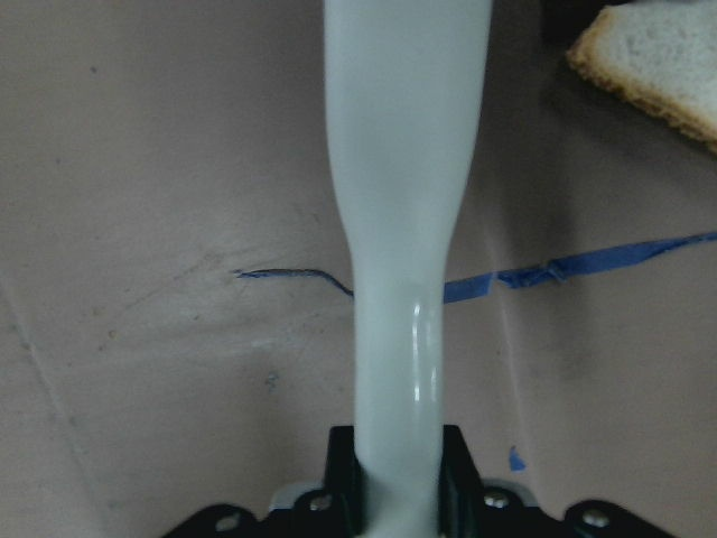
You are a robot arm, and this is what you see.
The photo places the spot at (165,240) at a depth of 0.260 meters.
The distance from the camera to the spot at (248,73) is 0.230 meters.
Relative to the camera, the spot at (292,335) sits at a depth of 0.264 meters.
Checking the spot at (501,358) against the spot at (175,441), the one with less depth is the spot at (501,358).
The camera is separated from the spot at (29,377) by 0.299 meters.
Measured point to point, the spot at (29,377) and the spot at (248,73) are 0.216 meters apart.
